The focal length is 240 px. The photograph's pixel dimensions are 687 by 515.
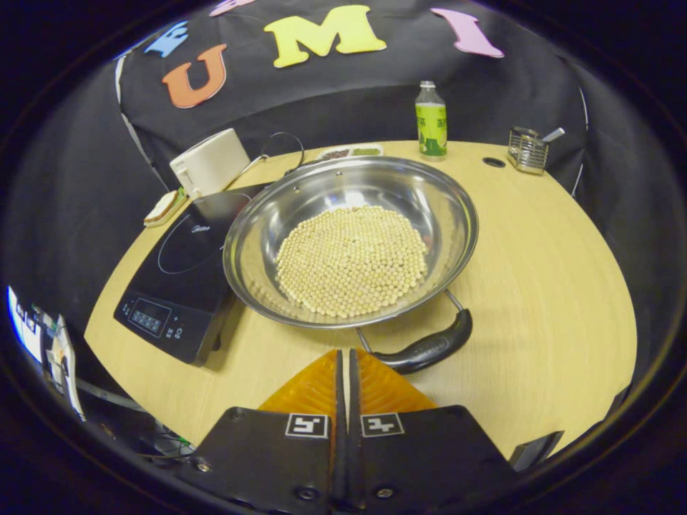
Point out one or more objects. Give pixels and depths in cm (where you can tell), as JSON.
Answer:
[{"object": "shiny pot", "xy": [441, 207], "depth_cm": 23.6}, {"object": "cooktop", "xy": [180, 275], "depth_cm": 24.5}, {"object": "table", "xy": [548, 286]}]

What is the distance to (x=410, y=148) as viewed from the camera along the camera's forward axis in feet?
1.70

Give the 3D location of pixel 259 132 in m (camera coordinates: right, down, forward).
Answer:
(-0.297, -0.508, 0.673)

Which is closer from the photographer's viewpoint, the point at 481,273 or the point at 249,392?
the point at 249,392

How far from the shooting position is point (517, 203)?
0.30 metres

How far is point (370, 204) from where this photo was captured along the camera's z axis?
0.30m

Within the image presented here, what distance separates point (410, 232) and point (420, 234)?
0.042 feet

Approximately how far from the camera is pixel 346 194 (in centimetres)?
30.9

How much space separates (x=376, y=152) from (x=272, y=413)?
0.58 metres

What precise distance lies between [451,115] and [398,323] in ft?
2.40

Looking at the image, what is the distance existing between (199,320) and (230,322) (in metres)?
0.06

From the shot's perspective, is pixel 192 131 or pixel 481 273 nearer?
pixel 481 273

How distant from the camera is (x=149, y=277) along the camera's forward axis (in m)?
0.25

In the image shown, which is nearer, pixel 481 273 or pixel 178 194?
pixel 481 273

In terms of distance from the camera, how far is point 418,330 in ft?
0.66

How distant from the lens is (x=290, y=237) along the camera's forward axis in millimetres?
289

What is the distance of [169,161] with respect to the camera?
26.73 inches

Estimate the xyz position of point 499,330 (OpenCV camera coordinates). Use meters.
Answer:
(0.153, 0.079, 0.177)
